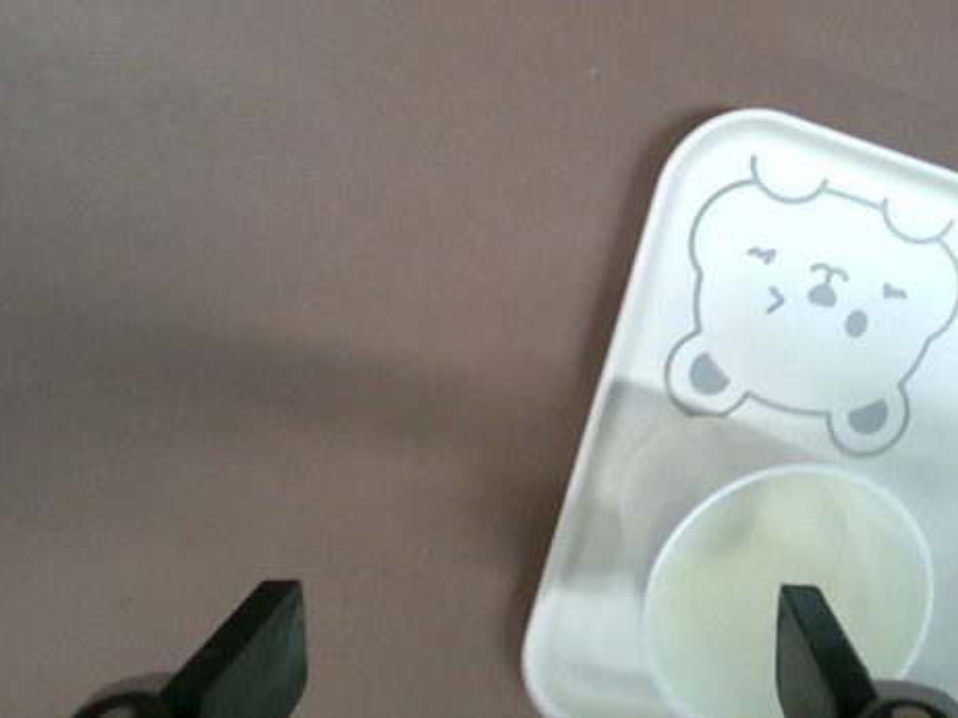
If this photo were mirrored left to right, would the cup end up on the right half? Format: JSON
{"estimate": "no"}
If this image were projected onto a see-through screen, is the cup on the left or right for viewers on the projector's side? Format: JSON
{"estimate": "right"}
